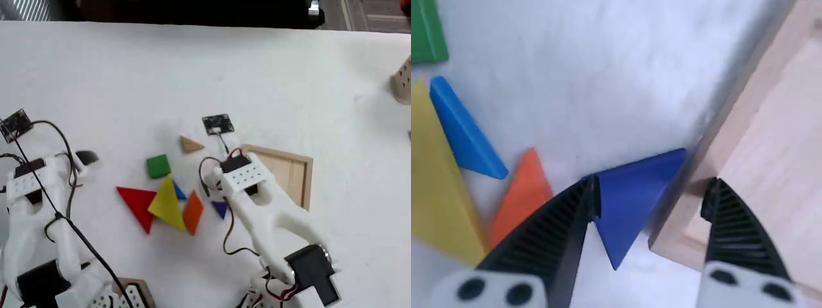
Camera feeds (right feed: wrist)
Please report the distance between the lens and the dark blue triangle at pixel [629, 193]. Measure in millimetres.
128 mm.

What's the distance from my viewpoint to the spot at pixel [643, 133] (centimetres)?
12.3 cm.

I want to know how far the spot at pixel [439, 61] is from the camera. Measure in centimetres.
11.9 cm.

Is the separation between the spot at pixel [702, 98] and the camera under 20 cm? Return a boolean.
True

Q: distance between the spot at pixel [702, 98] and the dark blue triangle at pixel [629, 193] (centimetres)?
5.0 cm.

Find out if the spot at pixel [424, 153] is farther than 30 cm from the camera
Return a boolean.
False

